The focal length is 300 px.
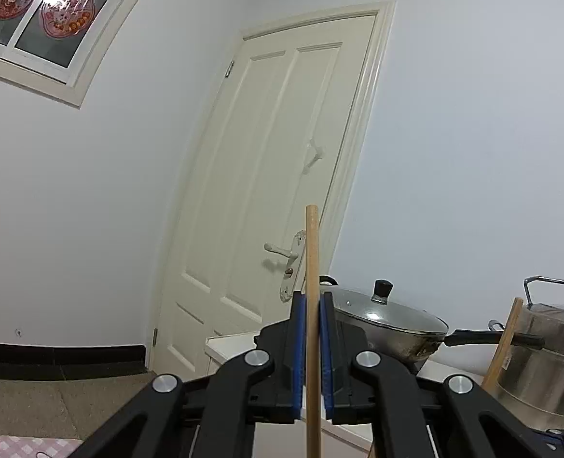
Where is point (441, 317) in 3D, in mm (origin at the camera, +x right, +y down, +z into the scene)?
(428, 245, 706)

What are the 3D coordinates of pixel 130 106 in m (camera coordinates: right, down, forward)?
(-0.749, -0.583, 1.226)

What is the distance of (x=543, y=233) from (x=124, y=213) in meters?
1.664

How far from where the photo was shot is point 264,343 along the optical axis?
0.298 ft

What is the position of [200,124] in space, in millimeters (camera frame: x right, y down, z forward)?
(-449, -558, 1506)

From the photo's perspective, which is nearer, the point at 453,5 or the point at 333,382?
the point at 333,382

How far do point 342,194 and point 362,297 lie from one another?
417 millimetres

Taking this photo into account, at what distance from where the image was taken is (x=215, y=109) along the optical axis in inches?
58.11

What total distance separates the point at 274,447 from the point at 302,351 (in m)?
0.445

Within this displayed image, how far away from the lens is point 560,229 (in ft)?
1.742

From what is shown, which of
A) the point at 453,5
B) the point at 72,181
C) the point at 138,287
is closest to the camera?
the point at 453,5

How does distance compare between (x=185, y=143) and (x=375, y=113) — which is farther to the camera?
(x=185, y=143)

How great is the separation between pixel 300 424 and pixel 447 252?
1.963 feet

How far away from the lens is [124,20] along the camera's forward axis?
1042 mm

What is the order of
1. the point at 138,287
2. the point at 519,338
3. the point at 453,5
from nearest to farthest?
the point at 519,338 < the point at 453,5 < the point at 138,287

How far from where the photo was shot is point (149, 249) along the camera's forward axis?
4.866 feet

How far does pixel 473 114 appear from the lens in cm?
72.2

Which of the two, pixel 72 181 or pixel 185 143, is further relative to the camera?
pixel 185 143

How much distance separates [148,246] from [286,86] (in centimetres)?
105.3

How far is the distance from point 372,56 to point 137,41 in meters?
1.117

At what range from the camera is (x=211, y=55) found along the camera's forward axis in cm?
147.0

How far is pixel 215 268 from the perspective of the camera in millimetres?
1264

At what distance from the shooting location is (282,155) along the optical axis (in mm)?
1140
